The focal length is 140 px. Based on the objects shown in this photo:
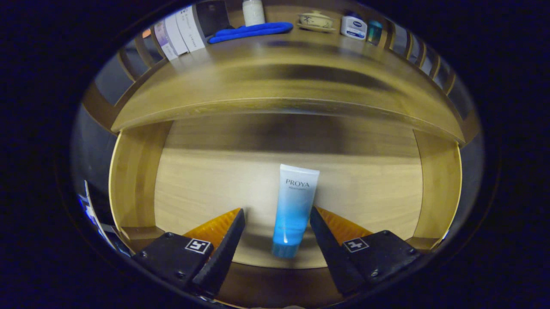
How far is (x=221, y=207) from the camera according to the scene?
161mm

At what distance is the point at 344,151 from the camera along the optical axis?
0.178 meters

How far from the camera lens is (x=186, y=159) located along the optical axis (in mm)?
186

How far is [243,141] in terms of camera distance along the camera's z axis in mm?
192

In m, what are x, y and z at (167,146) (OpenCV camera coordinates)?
(-0.214, -0.023, 0.201)

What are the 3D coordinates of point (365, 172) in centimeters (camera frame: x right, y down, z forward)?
(12.1, 2.5, 16.6)

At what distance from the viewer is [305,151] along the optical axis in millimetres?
182

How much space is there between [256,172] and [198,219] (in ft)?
0.389

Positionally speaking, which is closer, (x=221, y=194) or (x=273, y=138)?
(x=221, y=194)

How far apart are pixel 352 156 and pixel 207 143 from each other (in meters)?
0.218

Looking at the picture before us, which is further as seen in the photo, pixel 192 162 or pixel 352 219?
pixel 192 162

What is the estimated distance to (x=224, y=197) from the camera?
16.5cm

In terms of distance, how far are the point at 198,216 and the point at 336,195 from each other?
0.191 m

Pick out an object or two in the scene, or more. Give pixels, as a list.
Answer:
- bench (257,86)

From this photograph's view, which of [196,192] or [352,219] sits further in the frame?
[196,192]

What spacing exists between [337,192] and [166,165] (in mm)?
276

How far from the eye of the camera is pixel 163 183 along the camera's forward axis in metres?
0.172

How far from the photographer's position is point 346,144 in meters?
0.182
